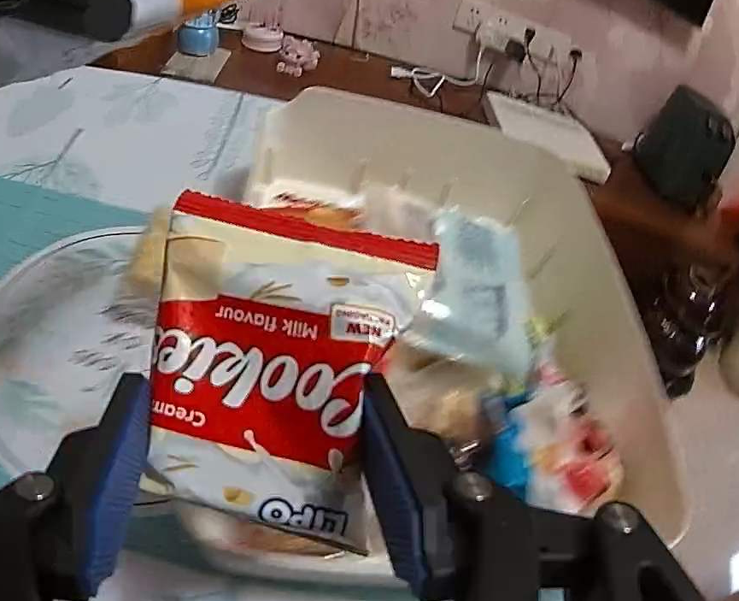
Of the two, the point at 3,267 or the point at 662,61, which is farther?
the point at 662,61

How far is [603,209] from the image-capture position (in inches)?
46.94

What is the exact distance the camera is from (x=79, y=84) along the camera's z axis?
0.40 metres

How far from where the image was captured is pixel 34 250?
10.97 inches

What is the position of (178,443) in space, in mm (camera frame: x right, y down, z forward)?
(-41, 33, 108)

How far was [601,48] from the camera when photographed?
1.26 metres

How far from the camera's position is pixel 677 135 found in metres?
1.25

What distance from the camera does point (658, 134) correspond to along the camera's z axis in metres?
1.31

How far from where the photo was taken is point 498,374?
273mm

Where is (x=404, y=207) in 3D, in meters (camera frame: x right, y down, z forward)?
(0.024, -0.062, 0.349)

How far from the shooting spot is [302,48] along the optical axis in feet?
3.53

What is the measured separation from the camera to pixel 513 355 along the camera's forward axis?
0.28 metres

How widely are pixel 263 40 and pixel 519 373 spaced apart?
112.9cm

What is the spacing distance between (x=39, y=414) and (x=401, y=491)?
21.6 cm

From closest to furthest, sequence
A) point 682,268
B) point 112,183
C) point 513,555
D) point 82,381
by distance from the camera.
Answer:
point 513,555 → point 82,381 → point 112,183 → point 682,268

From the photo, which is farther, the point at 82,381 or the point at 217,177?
the point at 217,177

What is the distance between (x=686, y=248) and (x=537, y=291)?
118.1 cm

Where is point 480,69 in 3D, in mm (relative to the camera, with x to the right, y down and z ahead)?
(329, -614, 1321)

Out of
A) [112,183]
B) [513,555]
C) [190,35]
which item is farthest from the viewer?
[190,35]

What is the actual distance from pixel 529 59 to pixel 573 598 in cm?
146.5

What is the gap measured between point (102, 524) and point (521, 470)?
0.18 metres

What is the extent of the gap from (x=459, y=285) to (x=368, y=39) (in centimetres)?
118.8
